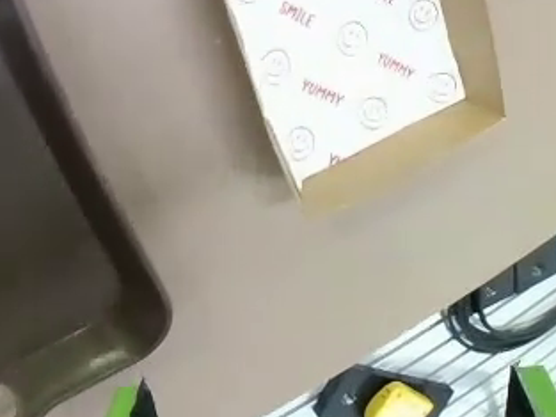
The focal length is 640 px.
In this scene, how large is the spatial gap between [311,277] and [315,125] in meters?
0.093

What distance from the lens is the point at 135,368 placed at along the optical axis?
348 mm

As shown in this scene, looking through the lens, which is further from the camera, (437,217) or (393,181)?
(437,217)

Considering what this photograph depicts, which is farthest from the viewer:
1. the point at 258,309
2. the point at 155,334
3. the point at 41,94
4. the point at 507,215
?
the point at 507,215

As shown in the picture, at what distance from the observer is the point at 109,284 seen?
322 millimetres

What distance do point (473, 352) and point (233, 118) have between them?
0.457 meters

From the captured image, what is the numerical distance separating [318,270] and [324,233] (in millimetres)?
23

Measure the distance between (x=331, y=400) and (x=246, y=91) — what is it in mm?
372

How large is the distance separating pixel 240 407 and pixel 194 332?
65 millimetres

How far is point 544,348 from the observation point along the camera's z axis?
2.331 feet

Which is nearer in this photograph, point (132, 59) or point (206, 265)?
point (132, 59)

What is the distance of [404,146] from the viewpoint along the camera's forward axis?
0.345 m

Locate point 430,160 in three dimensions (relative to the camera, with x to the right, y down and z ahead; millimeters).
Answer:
(82, -26, 340)

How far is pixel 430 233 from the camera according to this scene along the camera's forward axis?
1.292 ft

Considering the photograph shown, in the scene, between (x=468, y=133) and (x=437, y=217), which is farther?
(x=437, y=217)

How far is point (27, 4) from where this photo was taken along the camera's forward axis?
0.874 feet

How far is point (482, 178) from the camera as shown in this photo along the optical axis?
396mm

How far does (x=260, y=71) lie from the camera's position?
307 mm

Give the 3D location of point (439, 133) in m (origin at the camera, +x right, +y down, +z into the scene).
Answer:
(0.089, -0.041, 0.347)

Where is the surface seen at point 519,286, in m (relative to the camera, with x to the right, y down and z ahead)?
(0.252, 0.084, 0.641)

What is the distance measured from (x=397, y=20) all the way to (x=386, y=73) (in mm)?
29

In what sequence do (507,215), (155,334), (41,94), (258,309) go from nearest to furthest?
(41,94), (155,334), (258,309), (507,215)

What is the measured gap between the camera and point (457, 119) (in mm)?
349
